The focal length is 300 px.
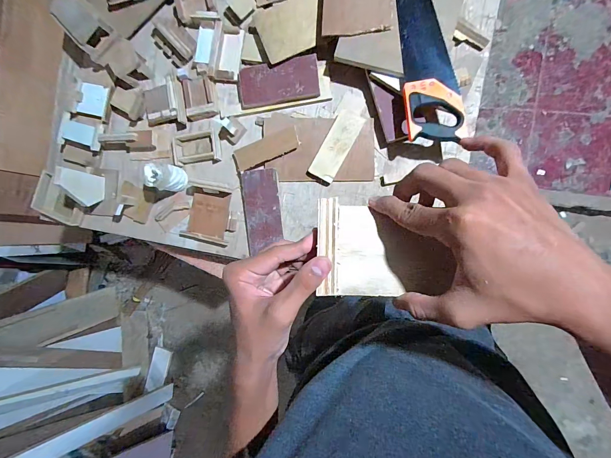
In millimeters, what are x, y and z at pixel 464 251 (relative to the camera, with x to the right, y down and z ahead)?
(104, 15, 199)

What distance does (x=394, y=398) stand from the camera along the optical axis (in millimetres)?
277

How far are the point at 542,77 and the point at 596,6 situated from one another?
323 millimetres

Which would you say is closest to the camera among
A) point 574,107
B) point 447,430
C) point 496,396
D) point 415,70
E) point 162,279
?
point 447,430

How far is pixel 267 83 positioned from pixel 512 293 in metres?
0.712

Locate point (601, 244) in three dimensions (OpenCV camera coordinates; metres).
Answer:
(1.257, 0.065, 1.287)

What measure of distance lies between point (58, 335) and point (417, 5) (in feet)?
6.893

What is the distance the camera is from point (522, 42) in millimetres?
1225

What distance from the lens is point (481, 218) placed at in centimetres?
19.2

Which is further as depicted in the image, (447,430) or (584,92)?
(584,92)

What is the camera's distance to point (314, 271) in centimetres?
25.7

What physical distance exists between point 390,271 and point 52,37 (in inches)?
68.42

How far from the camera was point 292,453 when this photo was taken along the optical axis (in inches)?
9.90

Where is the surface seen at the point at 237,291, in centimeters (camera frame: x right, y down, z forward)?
(-6.0, 5.6, 27.0)

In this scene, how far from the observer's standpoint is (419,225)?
0.229m

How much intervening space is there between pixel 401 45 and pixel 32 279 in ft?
6.434

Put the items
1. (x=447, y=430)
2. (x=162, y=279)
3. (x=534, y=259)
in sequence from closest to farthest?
(x=534, y=259) → (x=447, y=430) → (x=162, y=279)

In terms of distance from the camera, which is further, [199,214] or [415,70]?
[199,214]

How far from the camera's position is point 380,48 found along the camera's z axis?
0.661 m

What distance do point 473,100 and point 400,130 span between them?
187 mm

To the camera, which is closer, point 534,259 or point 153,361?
point 534,259

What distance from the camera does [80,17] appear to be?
2.461ft

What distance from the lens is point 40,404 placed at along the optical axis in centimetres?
153.0
